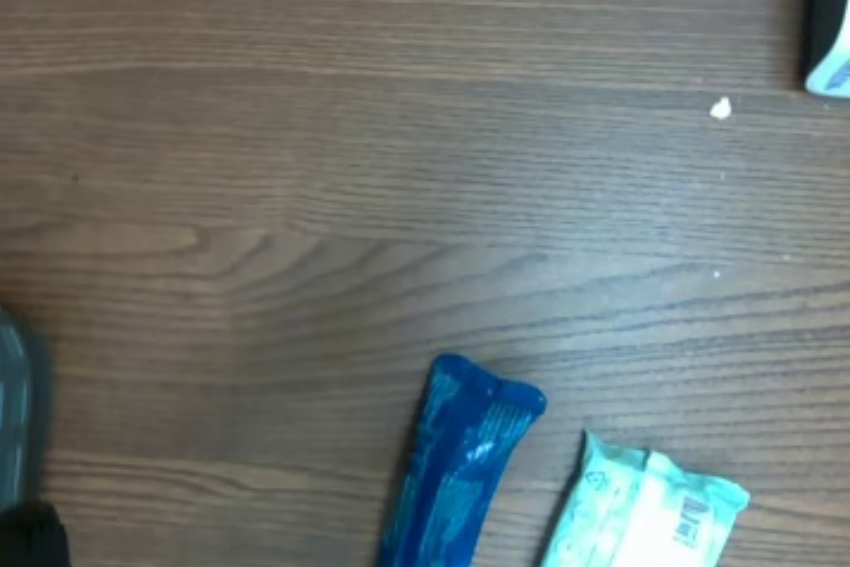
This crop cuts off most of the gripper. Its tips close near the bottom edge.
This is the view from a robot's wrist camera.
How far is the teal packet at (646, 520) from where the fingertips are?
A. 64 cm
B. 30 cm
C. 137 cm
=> B. 30 cm
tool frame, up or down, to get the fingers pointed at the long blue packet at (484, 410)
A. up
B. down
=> B. down
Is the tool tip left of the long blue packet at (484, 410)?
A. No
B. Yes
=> B. Yes
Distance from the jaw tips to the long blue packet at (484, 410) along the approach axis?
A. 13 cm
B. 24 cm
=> B. 24 cm
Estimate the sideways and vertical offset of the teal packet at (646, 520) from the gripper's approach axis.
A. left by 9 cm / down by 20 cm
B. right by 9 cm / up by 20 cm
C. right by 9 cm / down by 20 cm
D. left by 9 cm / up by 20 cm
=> C. right by 9 cm / down by 20 cm
